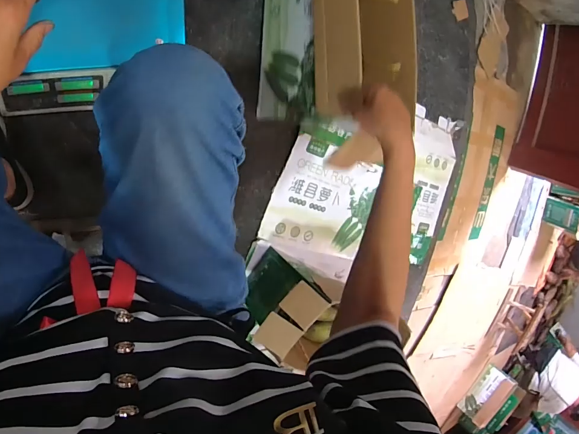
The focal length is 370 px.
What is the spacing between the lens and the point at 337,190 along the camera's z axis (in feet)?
3.032

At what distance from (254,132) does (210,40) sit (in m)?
0.212

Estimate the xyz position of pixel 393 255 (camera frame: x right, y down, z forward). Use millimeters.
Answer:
(125, 47, 428)

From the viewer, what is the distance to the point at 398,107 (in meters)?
0.445

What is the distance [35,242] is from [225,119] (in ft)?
0.855

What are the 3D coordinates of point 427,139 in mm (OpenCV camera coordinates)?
(424, -211, 1043)

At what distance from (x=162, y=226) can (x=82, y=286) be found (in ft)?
0.373

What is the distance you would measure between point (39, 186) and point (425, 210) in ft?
3.506

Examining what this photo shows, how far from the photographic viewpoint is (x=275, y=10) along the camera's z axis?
62.7 cm

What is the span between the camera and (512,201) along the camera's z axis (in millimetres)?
1540

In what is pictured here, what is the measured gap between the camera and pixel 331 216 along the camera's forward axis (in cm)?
94.4

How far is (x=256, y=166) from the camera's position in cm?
79.6

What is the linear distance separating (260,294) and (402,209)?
18.04 inches

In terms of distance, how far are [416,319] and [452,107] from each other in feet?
2.557

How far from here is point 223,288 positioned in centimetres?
43.3

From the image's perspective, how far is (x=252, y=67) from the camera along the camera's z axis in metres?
0.714

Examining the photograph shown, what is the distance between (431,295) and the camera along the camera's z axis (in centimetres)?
136.2

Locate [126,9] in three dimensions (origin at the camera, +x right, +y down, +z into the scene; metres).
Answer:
(-0.244, -0.332, 0.484)
